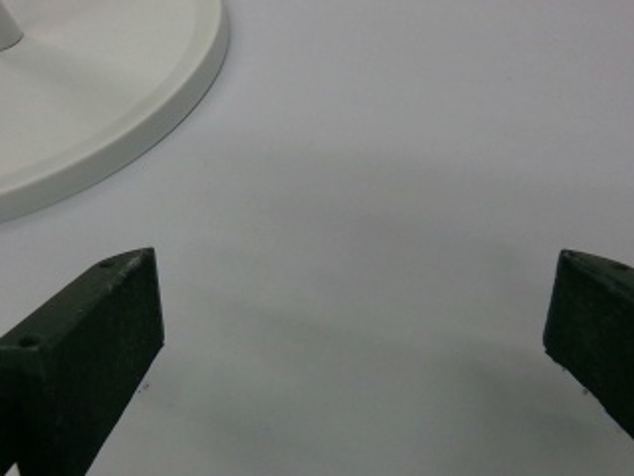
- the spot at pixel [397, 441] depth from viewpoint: 4.0 inches
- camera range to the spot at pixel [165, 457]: 4.1 inches
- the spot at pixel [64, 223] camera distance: 5.7 inches
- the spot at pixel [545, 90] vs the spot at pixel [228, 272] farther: The spot at pixel [545, 90]
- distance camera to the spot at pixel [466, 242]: 5.2 inches
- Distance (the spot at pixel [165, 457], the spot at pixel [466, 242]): 4.0 inches
